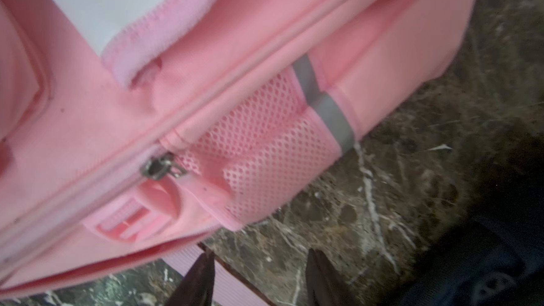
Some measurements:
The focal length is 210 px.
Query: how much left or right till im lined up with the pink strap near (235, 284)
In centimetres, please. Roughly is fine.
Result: left 2 cm
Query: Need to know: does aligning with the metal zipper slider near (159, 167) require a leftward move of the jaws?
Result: yes
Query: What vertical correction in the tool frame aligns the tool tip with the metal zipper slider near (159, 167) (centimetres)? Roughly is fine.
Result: up 4 cm
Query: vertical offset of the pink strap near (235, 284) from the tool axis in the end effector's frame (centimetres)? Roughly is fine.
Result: down 8 cm
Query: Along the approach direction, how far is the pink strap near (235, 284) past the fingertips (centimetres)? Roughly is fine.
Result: 4 cm
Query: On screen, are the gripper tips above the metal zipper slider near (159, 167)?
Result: no
